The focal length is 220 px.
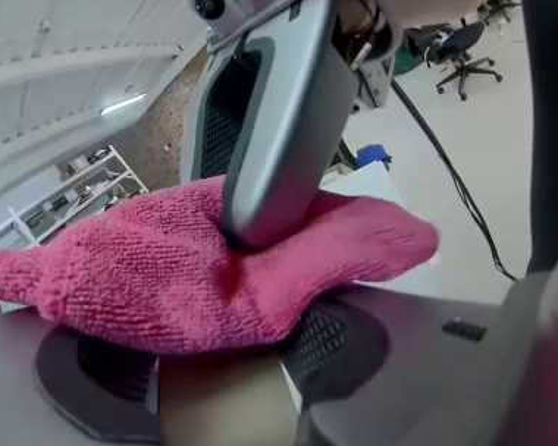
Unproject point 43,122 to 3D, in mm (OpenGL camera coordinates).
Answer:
(-3348, 1262, -1780)

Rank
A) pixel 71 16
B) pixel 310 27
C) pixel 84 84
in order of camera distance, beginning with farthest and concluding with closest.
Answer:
1. pixel 84 84
2. pixel 71 16
3. pixel 310 27

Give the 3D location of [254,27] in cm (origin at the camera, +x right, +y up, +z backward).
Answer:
(-0.6, 10.6, -9.2)

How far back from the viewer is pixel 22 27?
49.8cm

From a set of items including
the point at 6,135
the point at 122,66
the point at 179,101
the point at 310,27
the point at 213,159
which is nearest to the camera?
the point at 310,27

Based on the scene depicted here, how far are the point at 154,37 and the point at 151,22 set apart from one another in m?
0.423

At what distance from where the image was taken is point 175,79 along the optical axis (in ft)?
11.678

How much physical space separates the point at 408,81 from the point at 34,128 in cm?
597.4

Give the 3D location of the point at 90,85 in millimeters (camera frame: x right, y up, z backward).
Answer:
(-2726, 1932, -2029)

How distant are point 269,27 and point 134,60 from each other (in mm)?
3998

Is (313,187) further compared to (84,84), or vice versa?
(84,84)

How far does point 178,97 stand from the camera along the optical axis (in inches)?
149.28

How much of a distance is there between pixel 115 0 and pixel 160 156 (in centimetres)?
379.9

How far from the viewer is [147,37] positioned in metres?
2.110

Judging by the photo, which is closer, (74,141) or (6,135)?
(6,135)

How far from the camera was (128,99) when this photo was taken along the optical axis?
9.337 feet

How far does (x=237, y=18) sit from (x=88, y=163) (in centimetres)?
363.0

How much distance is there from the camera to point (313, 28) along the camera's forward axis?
2.86 inches

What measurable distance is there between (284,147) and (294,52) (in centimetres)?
4.4

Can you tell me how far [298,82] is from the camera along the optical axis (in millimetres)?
77

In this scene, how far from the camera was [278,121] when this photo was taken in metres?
0.080

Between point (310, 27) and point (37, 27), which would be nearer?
point (310, 27)

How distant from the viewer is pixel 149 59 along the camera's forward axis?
2.706 m
